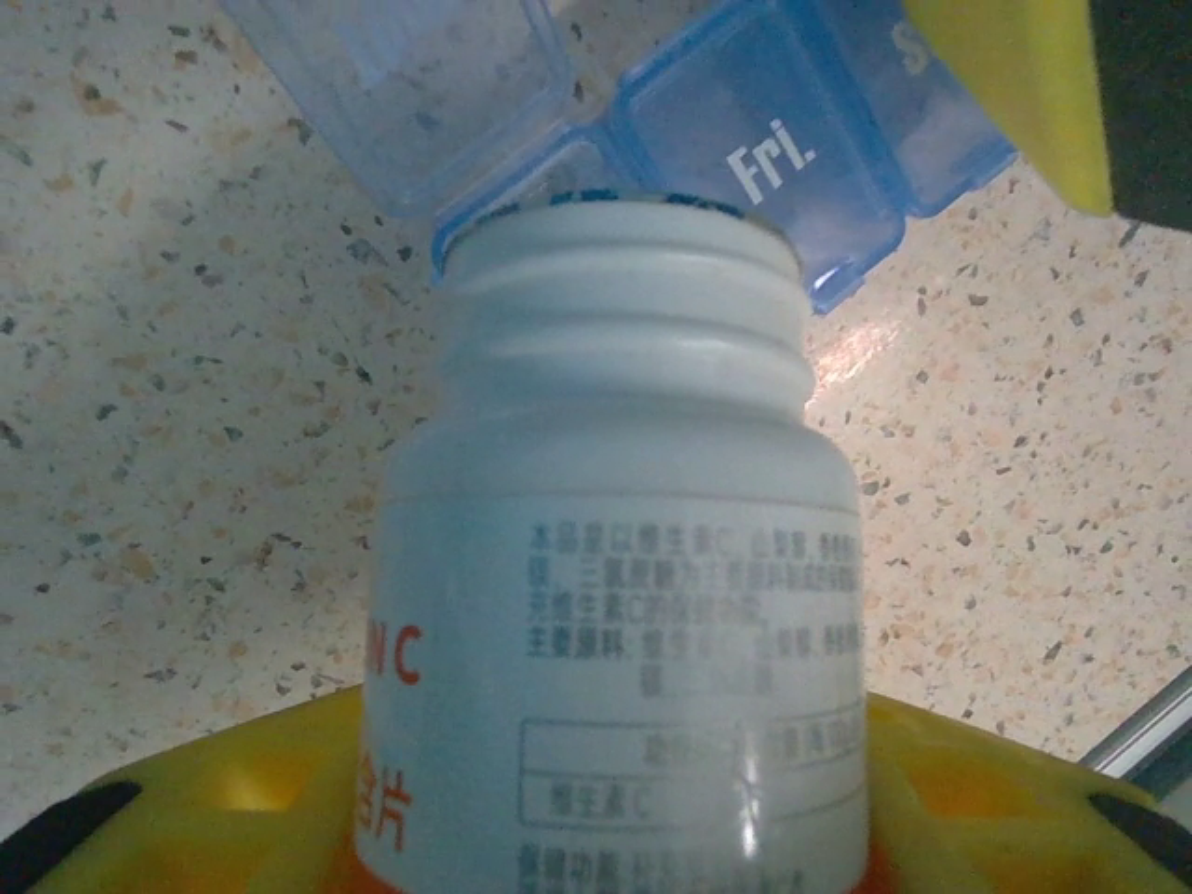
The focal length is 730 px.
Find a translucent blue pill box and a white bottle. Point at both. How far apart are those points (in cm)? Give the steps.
Translucent blue pill box: pixel (812, 116), depth ≈ 9.8 cm
White bottle: pixel (615, 690), depth ≈ 5.1 cm
Offset in the image plane ≈ 6.8 cm
Depth offset = 9.8 - 5.1 = 4.7 cm
Straight-line distance = √(offset in the image plane² + depth offset²) = √(6.8² + 4.7²) = 8.3 cm
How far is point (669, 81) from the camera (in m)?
0.096
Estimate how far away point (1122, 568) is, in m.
0.152
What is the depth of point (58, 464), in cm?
10.3
